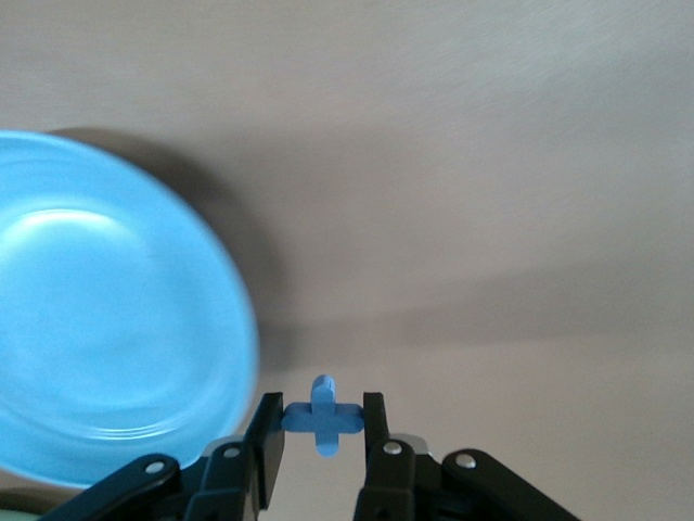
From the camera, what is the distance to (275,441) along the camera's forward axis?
0.468ft

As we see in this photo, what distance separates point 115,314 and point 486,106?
214 millimetres

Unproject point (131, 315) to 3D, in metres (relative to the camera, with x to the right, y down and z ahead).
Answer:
(-0.117, 0.029, 0.224)

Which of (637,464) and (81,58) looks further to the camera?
(637,464)

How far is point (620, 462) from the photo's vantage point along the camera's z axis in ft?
0.822

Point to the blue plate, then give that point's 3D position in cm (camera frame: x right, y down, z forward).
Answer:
[98,326], at (-13.7, 3.5, 22.7)

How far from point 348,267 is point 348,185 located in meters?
0.042

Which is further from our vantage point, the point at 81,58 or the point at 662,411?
the point at 662,411

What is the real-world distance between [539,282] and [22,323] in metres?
0.279

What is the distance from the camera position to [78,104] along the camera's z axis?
0.194 m

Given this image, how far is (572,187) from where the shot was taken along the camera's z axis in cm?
19.8

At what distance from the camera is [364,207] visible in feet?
0.673

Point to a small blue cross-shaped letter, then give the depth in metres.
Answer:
(322, 416), 0.148 metres

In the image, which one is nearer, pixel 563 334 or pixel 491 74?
pixel 491 74

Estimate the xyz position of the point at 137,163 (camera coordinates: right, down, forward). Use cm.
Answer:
(-10.3, -4.8, 20.2)

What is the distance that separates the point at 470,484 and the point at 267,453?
0.061 meters

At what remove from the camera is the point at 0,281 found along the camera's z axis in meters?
0.220

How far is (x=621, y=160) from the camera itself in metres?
0.193

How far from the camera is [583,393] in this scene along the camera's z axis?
236 mm
